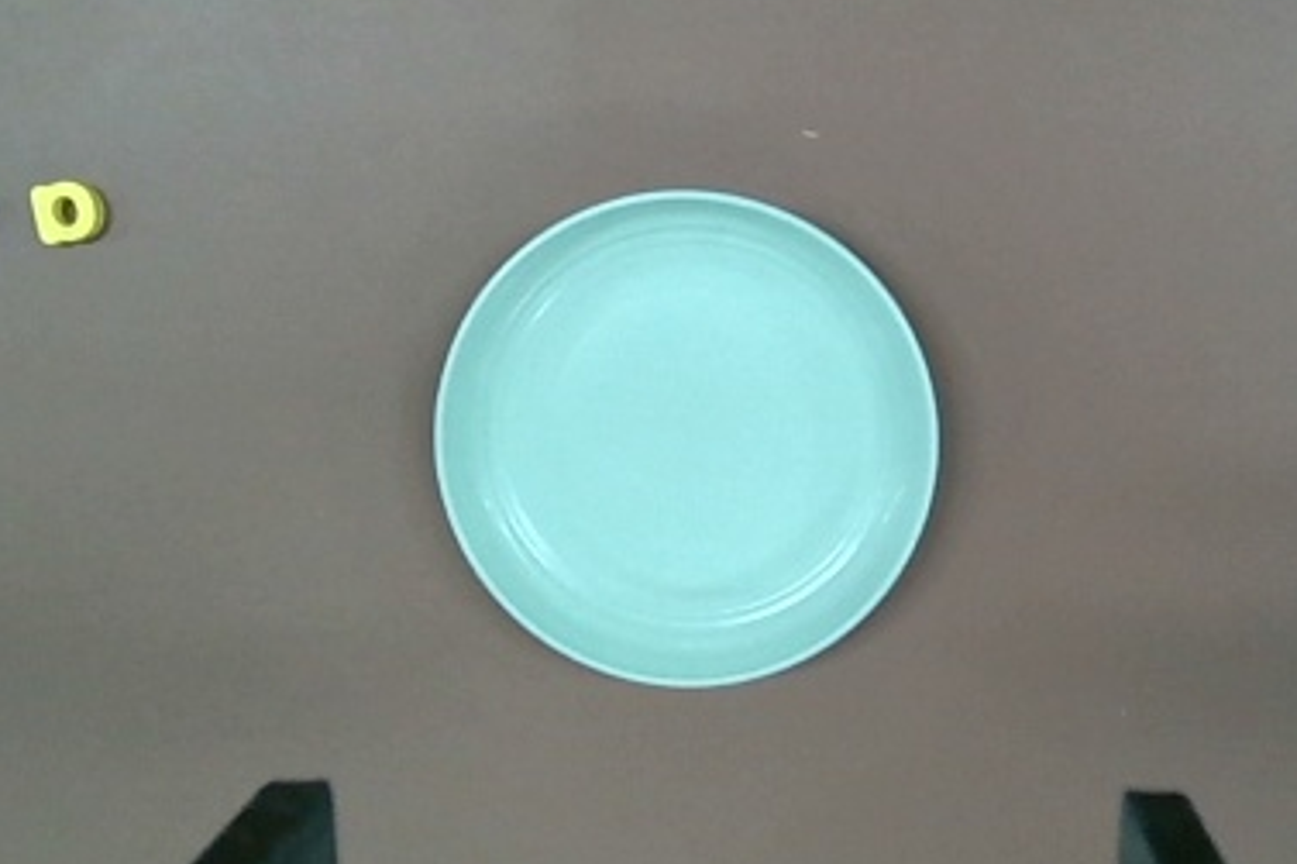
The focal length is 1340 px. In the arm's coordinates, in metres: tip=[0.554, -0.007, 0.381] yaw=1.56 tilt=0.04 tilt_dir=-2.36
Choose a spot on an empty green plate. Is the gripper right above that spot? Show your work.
Empty green plate: pixel (686, 438)
Where the gripper would land: (817, 400)
Offset right in the image ≈ -0.054 m
Offset up in the image ≈ -0.016 m
Image right, in the arm's axes = (cos(yaw), sin(yaw)) = (cos(1.56), sin(1.56)) = (0.011, 1.000)
Image up, in the arm's axes = (-sin(yaw), cos(yaw)) = (-1.000, 0.011)
Move = offset right · image right + offset up · image up = -0.054 · (0.011, 1.000) + (-0.016) · (-1.000, 0.011) = (0.015, -0.054) m
Target = tip + move = (0.554, -0.007) + (0.015, -0.054) = (0.569, -0.061) m
Length of the move = √(0.015² + (-0.054)²) = 0.056 m
Lined up (within 0.02 m)? 0.056 ≥ 0.02, so no
